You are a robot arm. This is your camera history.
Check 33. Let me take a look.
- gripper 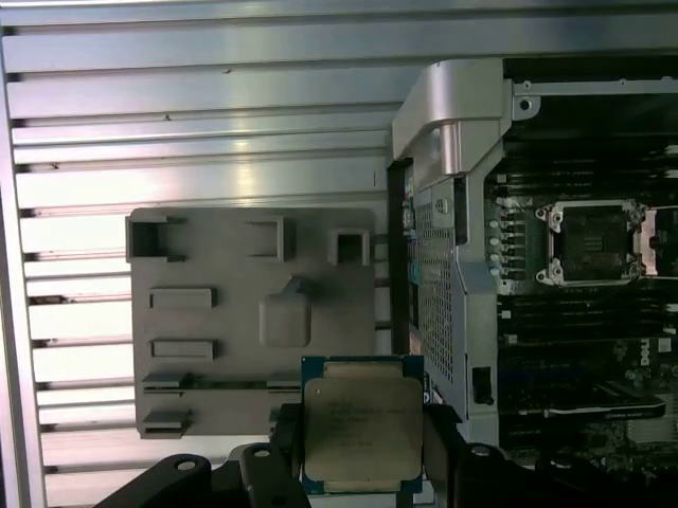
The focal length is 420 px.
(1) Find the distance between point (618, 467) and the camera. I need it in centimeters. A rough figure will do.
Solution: Measured from the camera, point (618, 467) is 38 cm away.
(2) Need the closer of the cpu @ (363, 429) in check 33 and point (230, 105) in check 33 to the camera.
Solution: Of point (230, 105) in check 33 and the cpu @ (363, 429) in check 33, the one nearer the lens is the cpu @ (363, 429) in check 33.
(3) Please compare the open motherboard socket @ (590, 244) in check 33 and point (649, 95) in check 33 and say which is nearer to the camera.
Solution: Of the open motherboard socket @ (590, 244) in check 33 and point (649, 95) in check 33, the camera is closer to point (649, 95) in check 33.
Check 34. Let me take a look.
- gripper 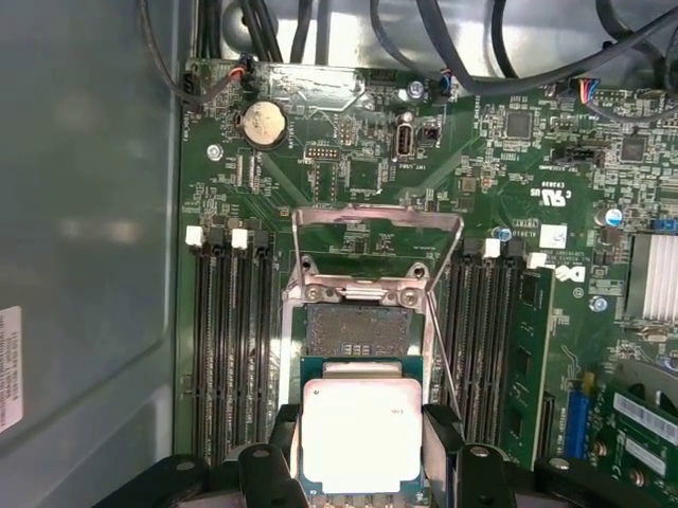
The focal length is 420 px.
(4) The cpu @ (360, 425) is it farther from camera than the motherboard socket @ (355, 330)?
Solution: No.
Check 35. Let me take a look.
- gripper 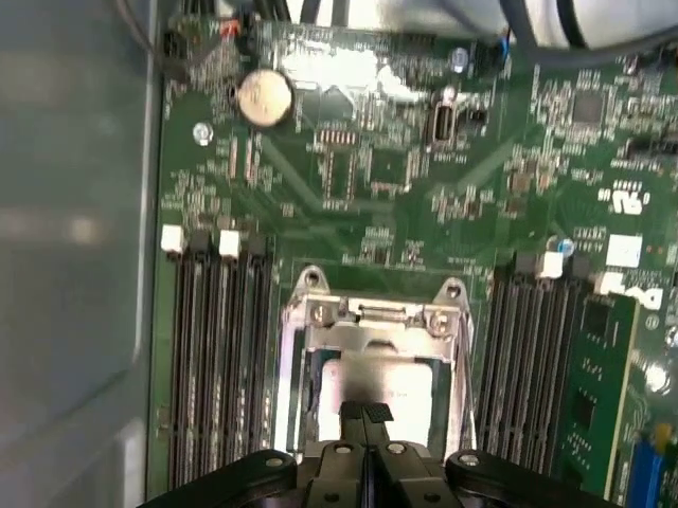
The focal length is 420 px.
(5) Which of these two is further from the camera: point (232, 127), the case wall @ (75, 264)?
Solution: Of point (232, 127) and the case wall @ (75, 264), the one with the larger depth is point (232, 127).
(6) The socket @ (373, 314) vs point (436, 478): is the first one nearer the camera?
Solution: No.
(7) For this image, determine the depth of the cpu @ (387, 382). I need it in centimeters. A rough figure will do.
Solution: The estimated depth of the cpu @ (387, 382) from the camera is 16 cm.
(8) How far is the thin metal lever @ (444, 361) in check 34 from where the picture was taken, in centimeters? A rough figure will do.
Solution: The range from the camera to the thin metal lever @ (444, 361) in check 34 is 21 cm.
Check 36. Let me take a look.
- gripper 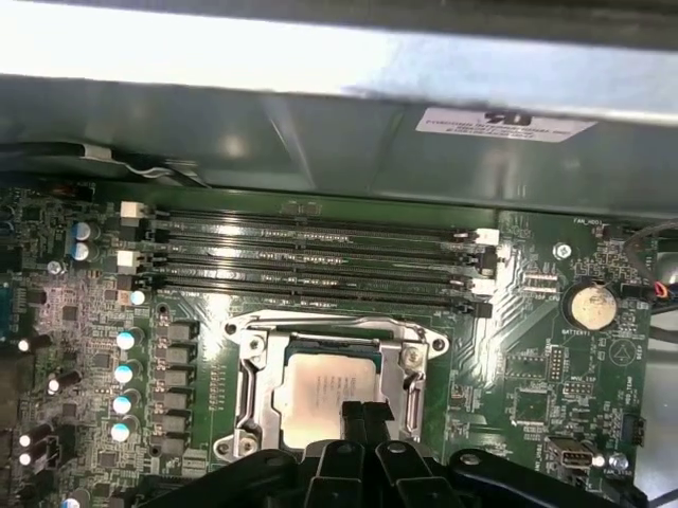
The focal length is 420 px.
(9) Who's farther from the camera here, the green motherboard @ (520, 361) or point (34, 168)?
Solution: Of the green motherboard @ (520, 361) and point (34, 168), the one with the larger depth is the green motherboard @ (520, 361).
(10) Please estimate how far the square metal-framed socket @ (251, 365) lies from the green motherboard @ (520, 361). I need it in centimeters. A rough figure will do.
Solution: The Euclidean distance from the square metal-framed socket @ (251, 365) to the green motherboard @ (520, 361) measures 12 cm.
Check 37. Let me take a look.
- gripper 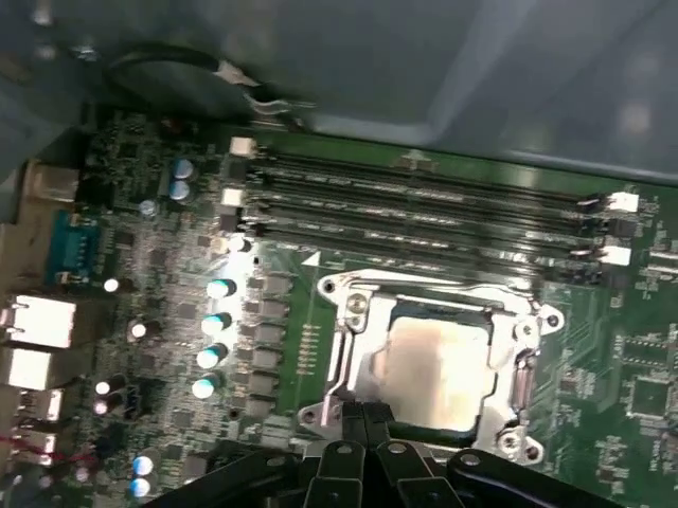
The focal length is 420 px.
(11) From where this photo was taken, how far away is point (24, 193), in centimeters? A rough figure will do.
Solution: In this image, the depth of point (24, 193) is roughly 15 cm.
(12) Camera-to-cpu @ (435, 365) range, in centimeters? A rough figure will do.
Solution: The cpu @ (435, 365) appears at a camera distance of 17 cm.
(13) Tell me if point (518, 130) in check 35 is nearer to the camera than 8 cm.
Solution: No.
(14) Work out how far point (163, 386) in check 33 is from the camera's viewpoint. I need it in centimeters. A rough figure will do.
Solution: The range from the camera to point (163, 386) in check 33 is 36 cm.
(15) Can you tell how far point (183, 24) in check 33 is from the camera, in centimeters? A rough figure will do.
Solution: The range from the camera to point (183, 24) in check 33 is 37 cm.
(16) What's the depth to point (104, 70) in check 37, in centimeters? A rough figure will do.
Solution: From the look of it, point (104, 70) in check 37 is 13 cm from the camera.
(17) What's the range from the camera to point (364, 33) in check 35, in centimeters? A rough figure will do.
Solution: From the look of it, point (364, 33) in check 35 is 16 cm from the camera.
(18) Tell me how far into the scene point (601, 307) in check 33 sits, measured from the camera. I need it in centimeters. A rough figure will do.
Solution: Point (601, 307) in check 33 is at a depth of 37 cm.
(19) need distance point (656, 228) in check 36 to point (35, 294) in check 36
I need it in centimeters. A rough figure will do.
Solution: The Euclidean distance from point (656, 228) in check 36 to point (35, 294) in check 36 measures 28 cm.
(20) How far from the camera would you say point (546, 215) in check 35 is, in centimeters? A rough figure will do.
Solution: In camera coordinates, point (546, 215) in check 35 has a depth of 17 cm.
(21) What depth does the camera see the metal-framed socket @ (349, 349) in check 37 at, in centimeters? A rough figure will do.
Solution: In camera coordinates, the metal-framed socket @ (349, 349) in check 37 has a depth of 17 cm.
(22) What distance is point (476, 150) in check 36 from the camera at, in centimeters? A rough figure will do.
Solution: Point (476, 150) in check 36 sits 10 cm from the camera.
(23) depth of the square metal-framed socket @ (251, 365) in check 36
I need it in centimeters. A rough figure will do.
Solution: Along the camera's viewing axis, the square metal-framed socket @ (251, 365) in check 36 is 19 cm out.
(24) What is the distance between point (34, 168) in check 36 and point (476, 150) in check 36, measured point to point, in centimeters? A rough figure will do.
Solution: Straight-line distance, point (34, 168) in check 36 to point (476, 150) in check 36: 17 cm.
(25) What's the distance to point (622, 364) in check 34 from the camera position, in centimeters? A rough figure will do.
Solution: In camera coordinates, point (622, 364) in check 34 has a depth of 19 cm.
